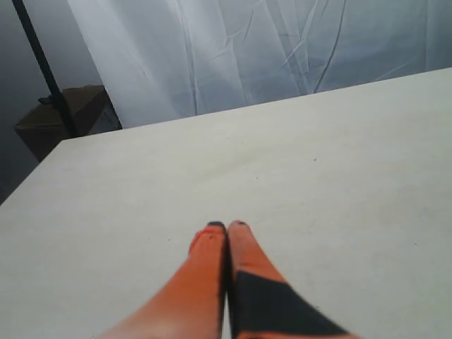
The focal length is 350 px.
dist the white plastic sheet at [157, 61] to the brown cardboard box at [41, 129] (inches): 15.6
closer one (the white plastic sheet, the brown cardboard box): white plastic sheet
